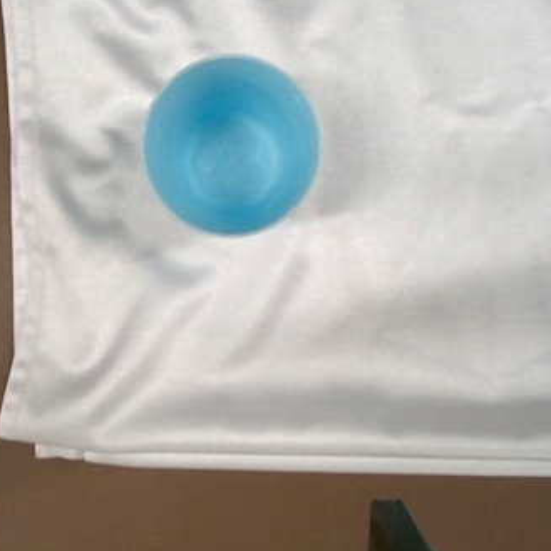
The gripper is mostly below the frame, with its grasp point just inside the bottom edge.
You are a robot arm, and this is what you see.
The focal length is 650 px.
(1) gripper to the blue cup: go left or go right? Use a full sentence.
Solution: In the photo, the blue cup is found to the right of the gripper.
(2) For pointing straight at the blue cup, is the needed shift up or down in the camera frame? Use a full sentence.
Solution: To aim directly at the blue cup, the end effector must shift, in its own camera frame, up.
